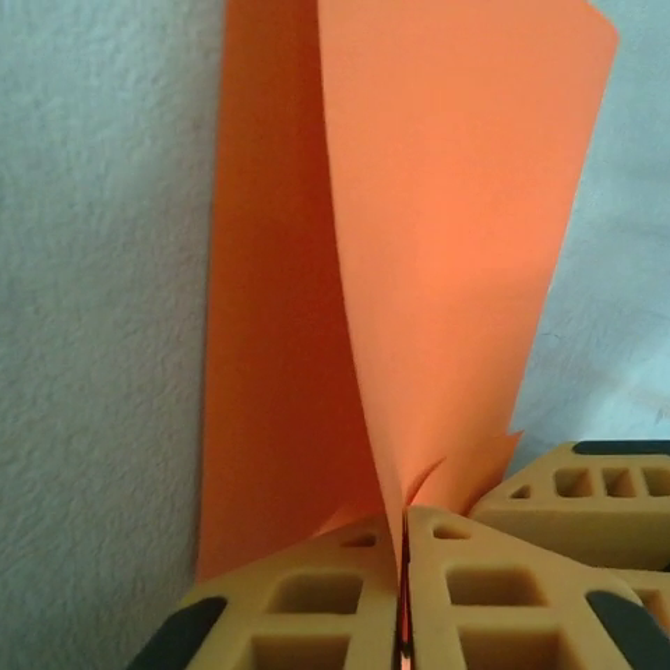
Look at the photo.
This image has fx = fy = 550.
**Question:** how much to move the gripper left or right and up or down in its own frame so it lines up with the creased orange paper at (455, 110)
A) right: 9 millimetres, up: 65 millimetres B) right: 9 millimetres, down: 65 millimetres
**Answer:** A

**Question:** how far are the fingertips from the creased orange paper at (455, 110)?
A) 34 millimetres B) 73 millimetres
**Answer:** B

